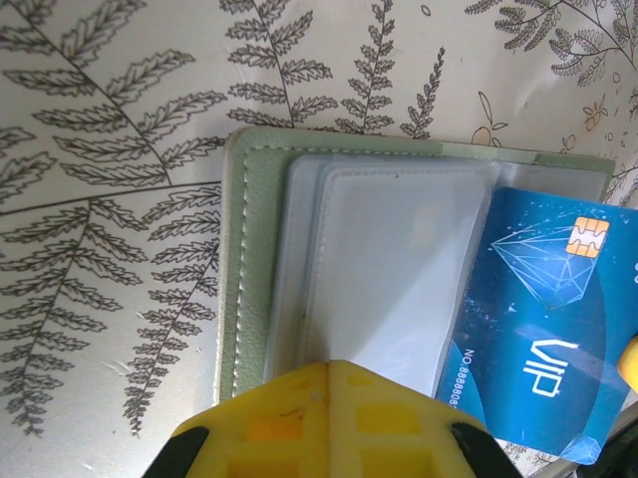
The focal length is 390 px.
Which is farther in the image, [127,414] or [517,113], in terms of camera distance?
[517,113]

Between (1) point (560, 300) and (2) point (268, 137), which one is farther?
(1) point (560, 300)

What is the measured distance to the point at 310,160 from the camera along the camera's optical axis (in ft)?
0.255

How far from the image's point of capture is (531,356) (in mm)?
117

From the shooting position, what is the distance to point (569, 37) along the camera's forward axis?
11.8 cm

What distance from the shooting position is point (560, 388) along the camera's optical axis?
11.8 centimetres

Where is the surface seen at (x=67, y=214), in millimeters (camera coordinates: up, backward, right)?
(4, -62, -41)

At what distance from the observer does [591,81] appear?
0.134m

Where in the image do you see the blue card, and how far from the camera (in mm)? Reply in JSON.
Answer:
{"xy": [543, 320], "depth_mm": 114}

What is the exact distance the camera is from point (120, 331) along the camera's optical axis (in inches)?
2.88

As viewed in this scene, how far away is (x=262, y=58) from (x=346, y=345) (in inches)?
2.70

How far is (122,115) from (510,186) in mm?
109

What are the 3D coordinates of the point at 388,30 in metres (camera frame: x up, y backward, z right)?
(0.045, -0.083, 0.014)

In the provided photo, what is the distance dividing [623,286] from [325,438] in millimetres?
98

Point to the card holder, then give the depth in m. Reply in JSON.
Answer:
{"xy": [250, 300], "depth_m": 0.083}

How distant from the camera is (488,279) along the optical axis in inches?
4.68

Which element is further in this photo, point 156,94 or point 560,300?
point 560,300

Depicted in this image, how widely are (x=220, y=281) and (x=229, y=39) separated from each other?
46mm

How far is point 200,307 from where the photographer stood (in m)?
0.081
